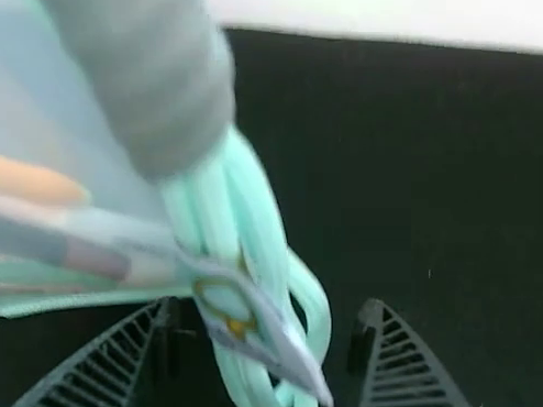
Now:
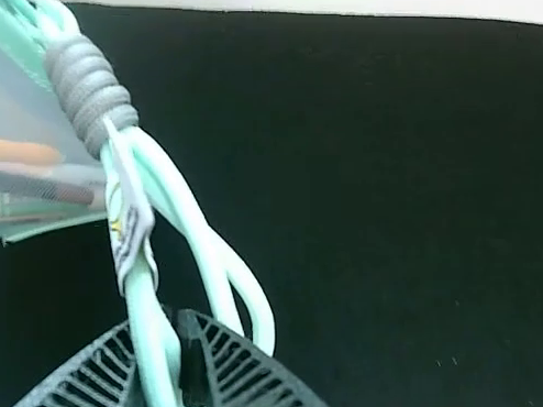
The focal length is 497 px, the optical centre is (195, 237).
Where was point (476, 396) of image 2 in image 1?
out of view
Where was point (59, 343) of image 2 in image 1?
out of view
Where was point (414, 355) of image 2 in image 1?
out of view
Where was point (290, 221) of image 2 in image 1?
[461, 371]
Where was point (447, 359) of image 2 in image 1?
out of view
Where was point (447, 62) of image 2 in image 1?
out of view
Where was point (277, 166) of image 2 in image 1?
[430, 272]
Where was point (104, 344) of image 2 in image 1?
on the gripper
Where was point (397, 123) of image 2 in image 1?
out of view
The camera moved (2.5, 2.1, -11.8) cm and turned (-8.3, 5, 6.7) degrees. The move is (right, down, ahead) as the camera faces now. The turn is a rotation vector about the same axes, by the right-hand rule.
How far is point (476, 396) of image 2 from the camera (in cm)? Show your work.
In image 1: out of view, so can't triangulate
Depth ≈ 24.7 cm
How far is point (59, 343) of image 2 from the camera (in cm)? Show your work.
In image 1: out of view, so can't triangulate
Depth ≈ 30.5 cm
